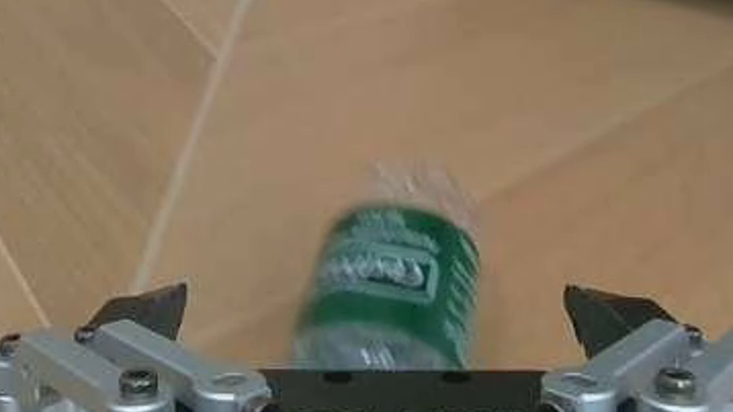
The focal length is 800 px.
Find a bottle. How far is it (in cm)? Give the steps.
Position in the image: (396, 275)
Edges: (316, 268), (478, 268)
Size in the image = 478 − 316 = 162 px
True size ≈ 5.6 cm
Depth = focal length × true size ÷ size in the image = 800 × 5.6 ÷ 162 = 27.7 cm
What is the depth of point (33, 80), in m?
0.381
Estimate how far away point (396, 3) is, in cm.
50.0
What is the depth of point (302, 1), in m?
0.478
